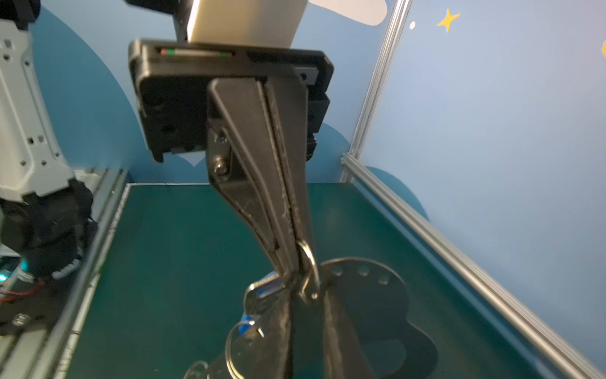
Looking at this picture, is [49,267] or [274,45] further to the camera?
[49,267]

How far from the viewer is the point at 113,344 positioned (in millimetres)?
350

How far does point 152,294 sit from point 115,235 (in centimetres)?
16.5

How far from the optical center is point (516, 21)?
484mm

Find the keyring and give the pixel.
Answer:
(314,269)

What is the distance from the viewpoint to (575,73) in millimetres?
414

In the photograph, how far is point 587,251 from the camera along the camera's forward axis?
424 mm

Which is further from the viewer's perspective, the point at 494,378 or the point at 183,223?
the point at 183,223

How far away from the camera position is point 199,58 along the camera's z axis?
0.340 ft

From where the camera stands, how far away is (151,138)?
118 millimetres

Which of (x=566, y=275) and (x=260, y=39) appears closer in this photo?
(x=260, y=39)

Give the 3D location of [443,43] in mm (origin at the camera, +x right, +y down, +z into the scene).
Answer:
(384, -376, 633)

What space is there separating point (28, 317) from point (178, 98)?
443 millimetres

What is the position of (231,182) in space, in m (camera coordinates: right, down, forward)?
(-0.038, -0.004, 0.129)

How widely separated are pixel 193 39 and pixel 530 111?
0.633m

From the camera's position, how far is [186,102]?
4.25 inches

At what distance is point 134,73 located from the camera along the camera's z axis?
9.9 centimetres

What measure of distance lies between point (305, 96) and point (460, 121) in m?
0.640
